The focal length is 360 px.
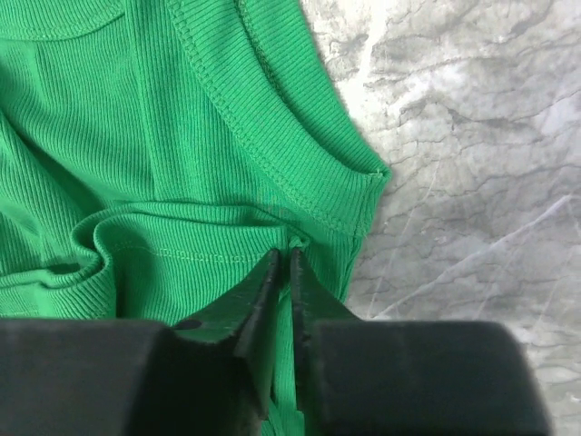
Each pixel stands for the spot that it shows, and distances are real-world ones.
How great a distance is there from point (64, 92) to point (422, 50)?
0.145 metres

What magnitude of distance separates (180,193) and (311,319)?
3.67 inches

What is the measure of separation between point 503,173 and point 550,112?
0.081 ft

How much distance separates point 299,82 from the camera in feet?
0.437

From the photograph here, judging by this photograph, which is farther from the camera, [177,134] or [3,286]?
[3,286]

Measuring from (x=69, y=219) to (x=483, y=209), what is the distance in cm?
17.2

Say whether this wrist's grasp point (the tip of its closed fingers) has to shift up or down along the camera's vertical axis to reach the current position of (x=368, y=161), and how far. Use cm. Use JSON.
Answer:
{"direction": "up", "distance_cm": 3.9}

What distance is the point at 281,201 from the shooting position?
0.474 feet

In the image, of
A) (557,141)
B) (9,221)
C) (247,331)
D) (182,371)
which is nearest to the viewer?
(182,371)

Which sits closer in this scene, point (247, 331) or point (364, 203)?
point (247, 331)

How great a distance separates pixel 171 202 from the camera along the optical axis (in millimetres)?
150

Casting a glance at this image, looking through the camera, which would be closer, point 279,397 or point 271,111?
point 271,111

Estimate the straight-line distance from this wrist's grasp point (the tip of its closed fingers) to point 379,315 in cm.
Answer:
4.9

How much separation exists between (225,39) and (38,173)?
0.319ft

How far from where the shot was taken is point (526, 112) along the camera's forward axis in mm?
123

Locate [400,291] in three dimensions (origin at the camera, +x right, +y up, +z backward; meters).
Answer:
(0.044, -0.032, -0.151)

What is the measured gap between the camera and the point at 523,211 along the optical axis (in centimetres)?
13.2

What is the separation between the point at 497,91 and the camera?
123mm

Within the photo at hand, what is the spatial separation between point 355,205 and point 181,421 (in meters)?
0.103

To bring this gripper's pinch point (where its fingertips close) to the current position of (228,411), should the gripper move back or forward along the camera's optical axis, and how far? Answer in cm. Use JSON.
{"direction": "back", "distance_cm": 8.2}

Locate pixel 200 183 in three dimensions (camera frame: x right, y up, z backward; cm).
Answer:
(-4.0, 1.3, -14.5)

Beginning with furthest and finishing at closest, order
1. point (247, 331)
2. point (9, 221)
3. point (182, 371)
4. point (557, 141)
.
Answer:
1. point (9, 221)
2. point (557, 141)
3. point (247, 331)
4. point (182, 371)

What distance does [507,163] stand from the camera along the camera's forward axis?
0.422 ft

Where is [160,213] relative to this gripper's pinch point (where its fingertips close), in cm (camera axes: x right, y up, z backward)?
(-5.3, 2.0, -0.1)

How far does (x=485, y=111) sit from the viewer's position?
12.6 centimetres

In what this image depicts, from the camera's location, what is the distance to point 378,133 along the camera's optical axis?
5.34 inches

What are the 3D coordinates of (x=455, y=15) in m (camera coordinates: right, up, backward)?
(0.053, 0.068, -0.120)
